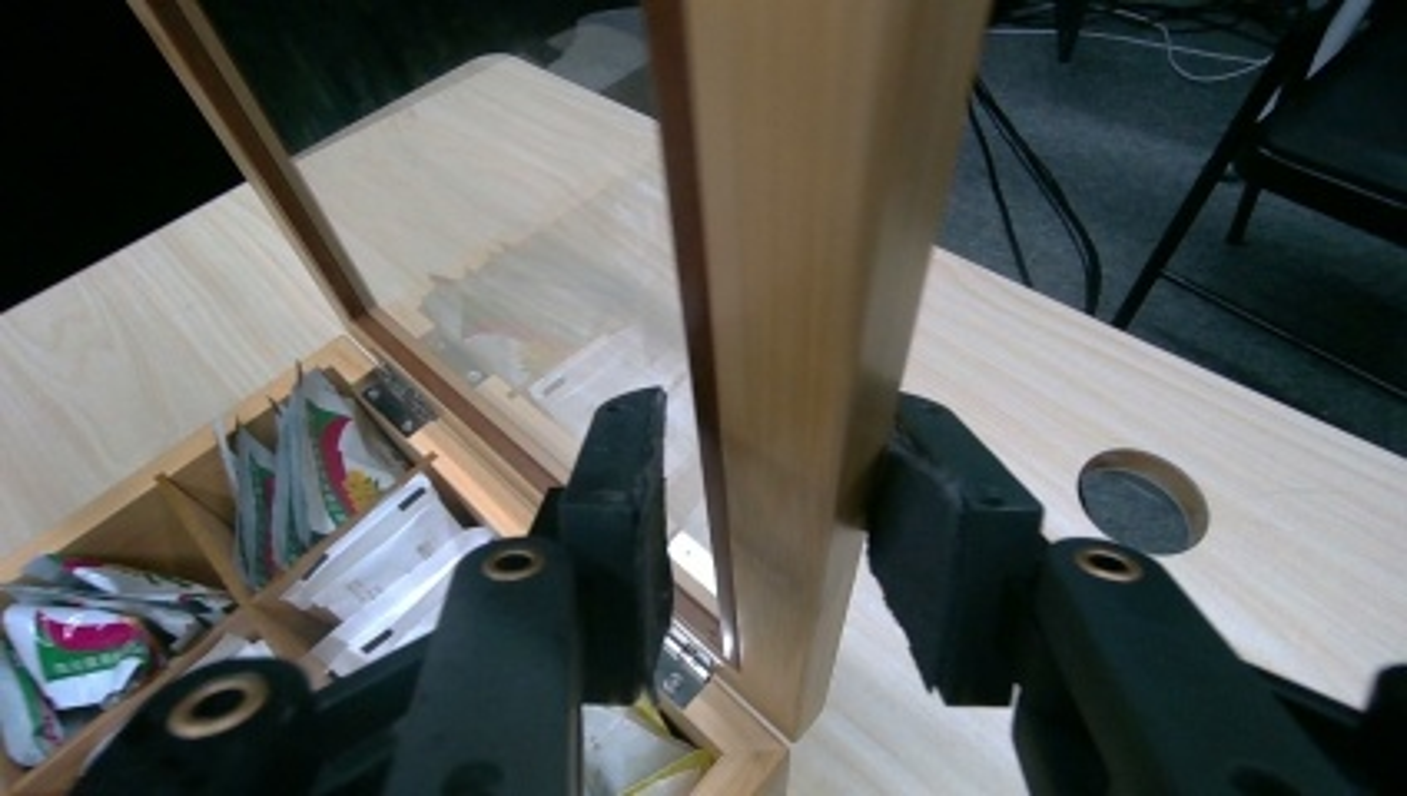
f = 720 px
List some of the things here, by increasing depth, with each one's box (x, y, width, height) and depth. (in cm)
tea bag packet: [0, 584, 212, 69], 22.0 cm
tea bag packet: [189, 633, 86, 37], 22.1 cm
tea bag packet: [309, 527, 185, 150], 22.3 cm
tea bag packet: [3, 604, 153, 106], 22.4 cm
tea bag packet: [23, 554, 209, 66], 23.1 cm
tea bag packet: [269, 398, 46, 172], 23.6 cm
white paper packet: [312, 501, 156, 119], 23.8 cm
white paper packet: [282, 474, 166, 136], 23.9 cm
tea bag packet: [232, 428, 47, 159], 24.9 cm
tea bag packet: [282, 371, 113, 163], 25.8 cm
black chair: [1112, 0, 295, 375], 74.9 cm

